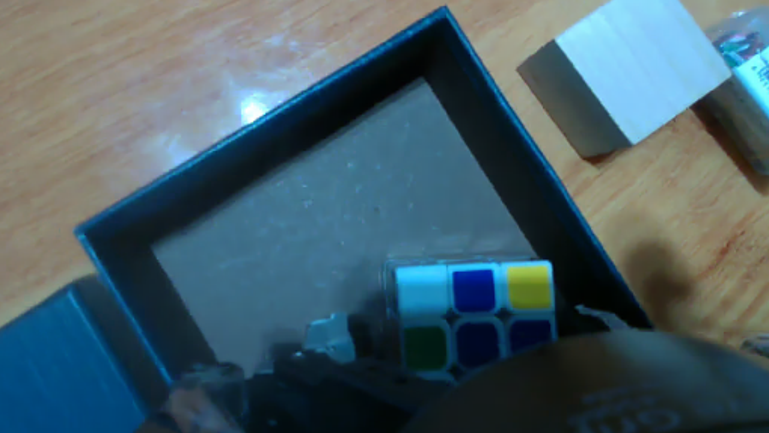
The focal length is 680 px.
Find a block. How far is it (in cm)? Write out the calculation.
Position in the image: (629, 68)
Endpoints: (555, 120), (693, 21)
Span in the image = √((693 - 555)² + (120 - 21)²) = 170 px
True span ≈ 6.0 cm
Distance = focal length × true span / span in the image = 680 × 6.0 / 170 = 24.0 cm
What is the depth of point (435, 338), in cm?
20.6
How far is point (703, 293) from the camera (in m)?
0.274
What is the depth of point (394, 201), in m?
0.272
